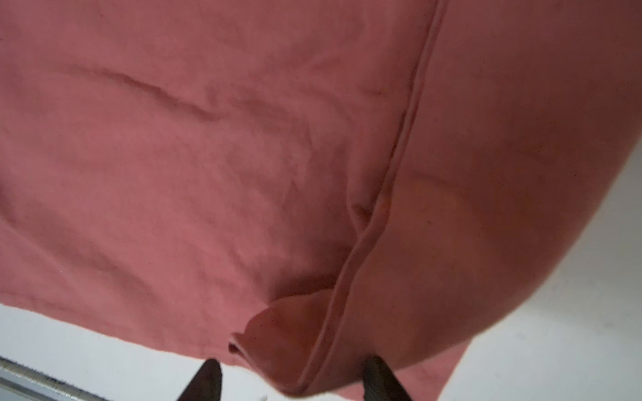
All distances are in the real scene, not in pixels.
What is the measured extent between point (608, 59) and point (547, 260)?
0.061 metres

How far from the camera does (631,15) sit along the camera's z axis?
3.69 inches

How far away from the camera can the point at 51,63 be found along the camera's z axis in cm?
11.0

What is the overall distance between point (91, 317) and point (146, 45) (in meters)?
0.137

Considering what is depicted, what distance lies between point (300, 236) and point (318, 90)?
5.3cm

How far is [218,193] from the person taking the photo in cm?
12.0

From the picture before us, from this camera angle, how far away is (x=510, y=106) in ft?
0.335

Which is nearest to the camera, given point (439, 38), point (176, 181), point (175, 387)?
point (439, 38)

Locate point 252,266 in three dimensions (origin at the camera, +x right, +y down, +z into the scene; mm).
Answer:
(-30, 27, 130)

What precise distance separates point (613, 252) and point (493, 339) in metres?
0.052

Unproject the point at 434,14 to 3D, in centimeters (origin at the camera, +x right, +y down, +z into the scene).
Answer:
(3.4, -5.3, 9.8)

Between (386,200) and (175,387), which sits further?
(175,387)

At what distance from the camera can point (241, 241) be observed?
12.6 cm

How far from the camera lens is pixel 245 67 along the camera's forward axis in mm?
106

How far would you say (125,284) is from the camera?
5.51 inches

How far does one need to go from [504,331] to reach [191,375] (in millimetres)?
155

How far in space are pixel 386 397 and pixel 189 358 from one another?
127 mm

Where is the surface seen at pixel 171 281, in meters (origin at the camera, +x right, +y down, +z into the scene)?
(-0.070, 0.036, 0.137)

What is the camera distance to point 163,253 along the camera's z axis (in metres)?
0.132

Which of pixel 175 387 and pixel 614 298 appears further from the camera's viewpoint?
pixel 175 387

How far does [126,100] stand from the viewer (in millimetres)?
112

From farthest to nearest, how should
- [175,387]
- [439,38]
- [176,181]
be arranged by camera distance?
[175,387]
[176,181]
[439,38]

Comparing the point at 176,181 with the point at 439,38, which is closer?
the point at 439,38
